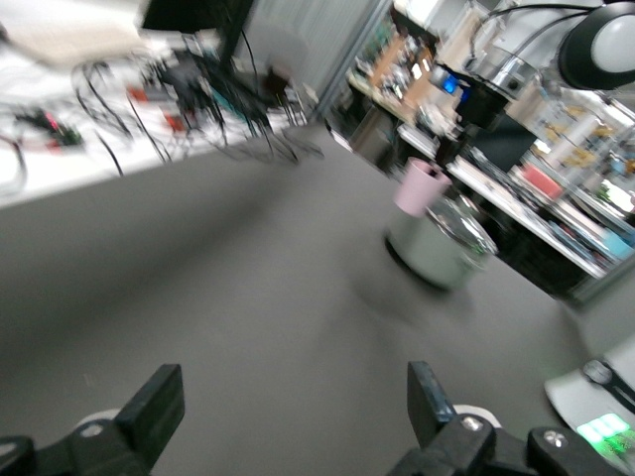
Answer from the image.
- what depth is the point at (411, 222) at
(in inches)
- 36.1 in.
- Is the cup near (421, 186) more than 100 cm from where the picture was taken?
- No.
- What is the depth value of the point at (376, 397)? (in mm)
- 566 mm.
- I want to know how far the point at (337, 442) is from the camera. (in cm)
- 47.3 cm.
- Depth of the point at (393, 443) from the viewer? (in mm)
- 518 mm.
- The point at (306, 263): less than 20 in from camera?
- No.
